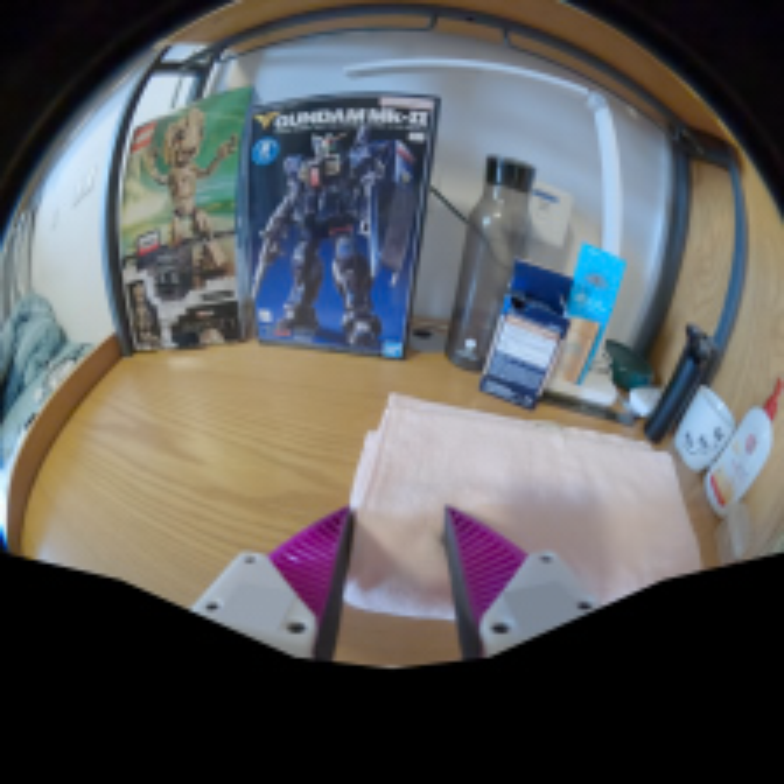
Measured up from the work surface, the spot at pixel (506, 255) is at 0.145m.
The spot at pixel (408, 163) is 0.225m above the work surface.
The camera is 0.196m above the work surface.
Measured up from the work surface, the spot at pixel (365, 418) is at 0.000m.
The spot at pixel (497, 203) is 0.200m above the work surface.
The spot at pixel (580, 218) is 0.220m above the work surface.
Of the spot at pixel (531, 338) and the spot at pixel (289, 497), the spot at pixel (289, 497) is lower.
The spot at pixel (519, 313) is 0.101m above the work surface.
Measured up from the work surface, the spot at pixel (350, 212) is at 0.170m.
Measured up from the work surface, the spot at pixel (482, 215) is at 0.182m.
